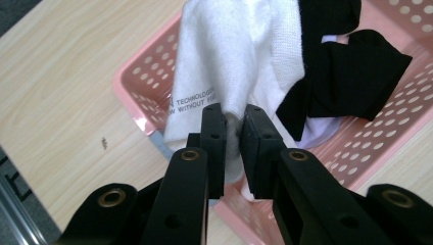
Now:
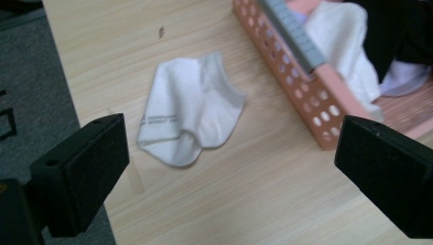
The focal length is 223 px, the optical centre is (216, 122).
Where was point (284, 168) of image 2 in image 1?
[234, 236]
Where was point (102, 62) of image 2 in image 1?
[68, 186]
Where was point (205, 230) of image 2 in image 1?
out of view
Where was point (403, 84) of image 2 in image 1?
[320, 135]
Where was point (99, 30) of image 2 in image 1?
[54, 156]
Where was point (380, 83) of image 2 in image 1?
[299, 140]
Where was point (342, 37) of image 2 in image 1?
hidden
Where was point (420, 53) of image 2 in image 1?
[325, 109]
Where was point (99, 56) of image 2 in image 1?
[63, 181]
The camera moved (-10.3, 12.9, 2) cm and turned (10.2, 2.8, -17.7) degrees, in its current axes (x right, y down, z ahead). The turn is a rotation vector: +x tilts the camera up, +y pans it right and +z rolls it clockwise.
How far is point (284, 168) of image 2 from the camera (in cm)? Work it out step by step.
In image 1: (234, 236)
Lens distortion: small
With the camera's turn undone = (234, 236) rotated by (-10.2, -2.8, 17.7) degrees = (178, 290)
Disparity in y = 290 − 168 = 122 px
Pixels from centre = 290 − 122 = 168 px
Depth = (focal length × move down − pixels from centre × move ahead) ÷ disparity = (223 × 12.9 − 168 × 2) ÷ 122 = (2876.7 − 336) ÷ 122 = 2540.7 ÷ 122 = 20.8 cm
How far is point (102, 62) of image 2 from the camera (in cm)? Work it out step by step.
In image 1: (68, 186)
Lens distortion: small
With the camera's turn undone = (68, 186) rotated by (-10.2, -2.8, 17.7) degrees = (23, 178)
Disparity in y = 178 − 62 = 116 px
Pixels from centre = 178 − 122 = 56 px
Depth = (focal length × move down − pixels from centre × move ahead) ÷ disparity = (223 × 12.9 − 56 × 2) ÷ 116 = (2876.7 − 112) ÷ 116 = 2764.7 ÷ 116 = 23.8 cm
